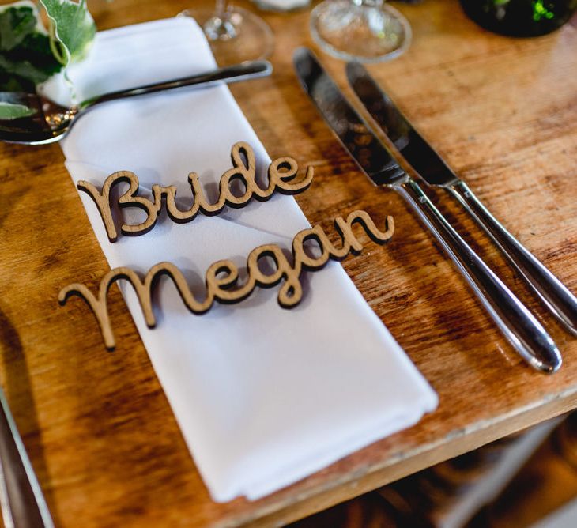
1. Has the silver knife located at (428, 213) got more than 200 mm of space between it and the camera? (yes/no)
yes
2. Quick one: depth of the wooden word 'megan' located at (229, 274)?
It's 361 mm away.
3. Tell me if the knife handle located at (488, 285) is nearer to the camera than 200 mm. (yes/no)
no
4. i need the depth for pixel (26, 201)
It's 410 mm away.
